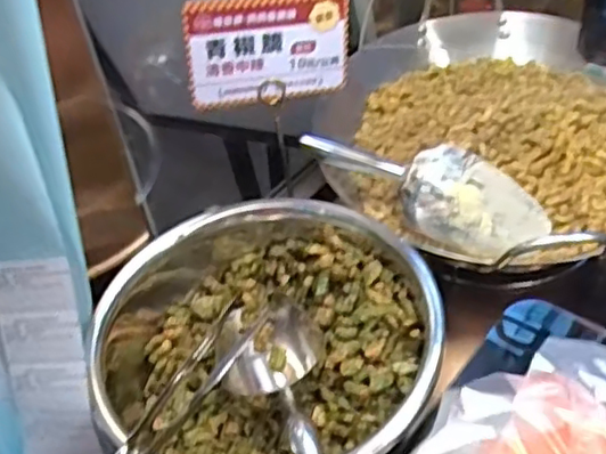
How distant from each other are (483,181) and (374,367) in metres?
0.201

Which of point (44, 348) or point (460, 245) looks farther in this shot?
point (460, 245)

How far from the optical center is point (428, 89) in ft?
2.553

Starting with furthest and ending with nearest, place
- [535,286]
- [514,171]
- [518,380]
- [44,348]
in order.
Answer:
1. [535,286]
2. [514,171]
3. [44,348]
4. [518,380]

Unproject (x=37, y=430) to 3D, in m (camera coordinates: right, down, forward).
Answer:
(-0.204, 0.156, 0.555)

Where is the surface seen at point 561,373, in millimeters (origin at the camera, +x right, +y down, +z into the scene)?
(170, 97, 468)

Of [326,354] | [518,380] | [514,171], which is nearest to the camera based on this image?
[518,380]

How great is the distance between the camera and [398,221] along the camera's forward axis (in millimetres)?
694

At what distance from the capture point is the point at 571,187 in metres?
0.681

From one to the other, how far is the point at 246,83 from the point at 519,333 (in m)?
0.317

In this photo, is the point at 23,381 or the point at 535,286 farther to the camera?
the point at 535,286

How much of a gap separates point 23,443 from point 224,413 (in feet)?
0.531

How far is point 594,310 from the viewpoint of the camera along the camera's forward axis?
2.249 feet

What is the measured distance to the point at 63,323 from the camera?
525 mm

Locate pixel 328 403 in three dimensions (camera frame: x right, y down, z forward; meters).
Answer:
(0.022, 0.148, 0.601)

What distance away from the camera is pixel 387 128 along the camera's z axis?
0.768 meters

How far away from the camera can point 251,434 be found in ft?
1.988

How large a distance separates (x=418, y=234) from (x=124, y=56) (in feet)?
1.850

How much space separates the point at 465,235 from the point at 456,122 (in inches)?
4.96

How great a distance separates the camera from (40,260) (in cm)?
50.9

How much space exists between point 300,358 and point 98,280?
0.188 meters

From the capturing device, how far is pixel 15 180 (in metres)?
0.482

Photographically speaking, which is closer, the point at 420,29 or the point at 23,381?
the point at 23,381
